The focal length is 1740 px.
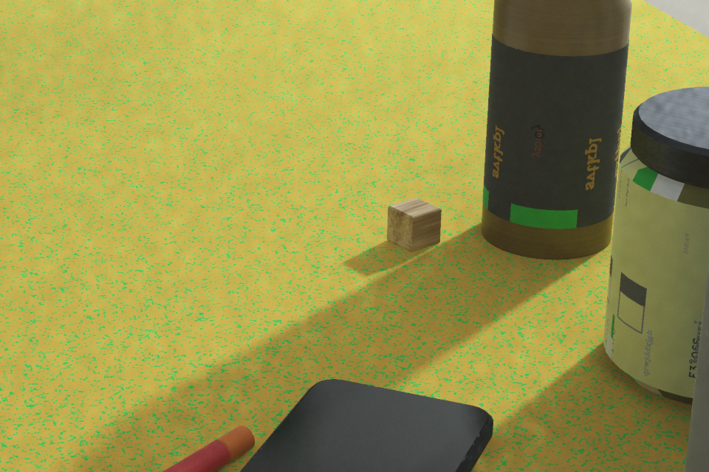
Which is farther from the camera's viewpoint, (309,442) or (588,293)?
(588,293)

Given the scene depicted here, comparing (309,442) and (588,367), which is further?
(588,367)

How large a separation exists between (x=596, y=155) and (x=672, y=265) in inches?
5.30

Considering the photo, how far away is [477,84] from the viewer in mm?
992

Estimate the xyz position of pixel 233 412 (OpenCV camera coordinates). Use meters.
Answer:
(-0.045, 0.065, 0.638)

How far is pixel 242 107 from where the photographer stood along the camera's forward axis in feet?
3.107

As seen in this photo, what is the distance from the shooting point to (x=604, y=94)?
29.35 inches

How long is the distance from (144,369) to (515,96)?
0.203 metres

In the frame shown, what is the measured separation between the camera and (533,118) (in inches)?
29.40

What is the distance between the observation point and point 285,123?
3.035ft

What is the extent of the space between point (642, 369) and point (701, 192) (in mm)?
76

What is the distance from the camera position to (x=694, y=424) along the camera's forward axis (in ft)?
1.589

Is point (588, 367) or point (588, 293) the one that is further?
point (588, 293)

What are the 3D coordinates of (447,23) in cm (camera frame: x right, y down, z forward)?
(5.9, -13.4, 110.2)

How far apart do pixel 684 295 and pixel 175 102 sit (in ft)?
1.311

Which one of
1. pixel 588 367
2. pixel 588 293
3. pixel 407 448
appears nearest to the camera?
pixel 407 448

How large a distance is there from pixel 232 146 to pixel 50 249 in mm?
152

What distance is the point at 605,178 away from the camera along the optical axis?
76.5cm

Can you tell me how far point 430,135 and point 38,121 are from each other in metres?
0.207

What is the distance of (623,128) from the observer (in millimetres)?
930

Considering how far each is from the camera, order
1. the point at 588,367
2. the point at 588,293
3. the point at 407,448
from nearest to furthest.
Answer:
1. the point at 407,448
2. the point at 588,367
3. the point at 588,293

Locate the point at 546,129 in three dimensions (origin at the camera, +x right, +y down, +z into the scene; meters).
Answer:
(0.082, -0.046, 0.747)

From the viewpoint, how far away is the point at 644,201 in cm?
63.2
